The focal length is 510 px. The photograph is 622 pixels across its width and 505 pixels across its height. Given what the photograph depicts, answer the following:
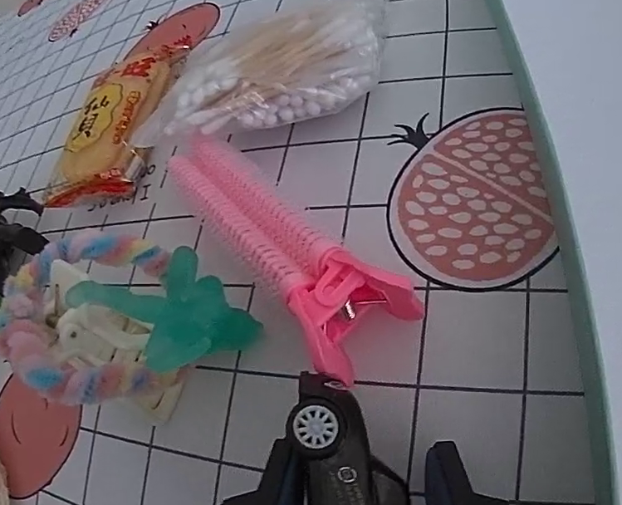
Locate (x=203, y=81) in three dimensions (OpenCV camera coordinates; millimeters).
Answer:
(-38, -60, 168)

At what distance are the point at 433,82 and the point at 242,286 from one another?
10.2 cm

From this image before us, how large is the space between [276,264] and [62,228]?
0.145 metres

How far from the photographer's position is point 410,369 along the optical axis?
0.444 ft

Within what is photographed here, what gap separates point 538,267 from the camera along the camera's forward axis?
5.29 inches

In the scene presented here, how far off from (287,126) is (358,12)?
0.172 ft

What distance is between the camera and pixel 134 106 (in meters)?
0.216

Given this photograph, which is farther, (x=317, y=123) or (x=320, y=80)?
(x=317, y=123)

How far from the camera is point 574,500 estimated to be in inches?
4.05

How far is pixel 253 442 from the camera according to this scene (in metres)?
0.143

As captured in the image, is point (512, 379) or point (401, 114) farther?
point (401, 114)

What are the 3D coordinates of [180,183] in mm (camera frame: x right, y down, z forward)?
(-47, -25, 179)

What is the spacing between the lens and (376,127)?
18.1cm

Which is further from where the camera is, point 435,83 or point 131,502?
point 435,83

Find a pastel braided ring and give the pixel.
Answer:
(43,334)

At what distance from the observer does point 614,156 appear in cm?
13.7

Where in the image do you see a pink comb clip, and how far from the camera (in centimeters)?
(267, 226), 15.0 centimeters

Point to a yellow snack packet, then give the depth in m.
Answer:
(114,118), 0.210 m

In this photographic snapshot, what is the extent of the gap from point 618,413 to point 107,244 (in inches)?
6.18

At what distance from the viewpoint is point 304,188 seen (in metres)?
0.180
